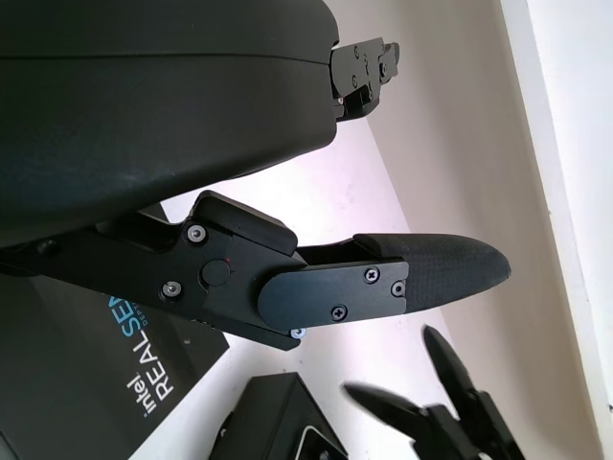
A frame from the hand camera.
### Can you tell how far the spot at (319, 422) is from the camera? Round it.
approximately 18 cm

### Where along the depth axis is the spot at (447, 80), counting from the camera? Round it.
approximately 38 cm

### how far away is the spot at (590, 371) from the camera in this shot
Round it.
approximately 47 cm

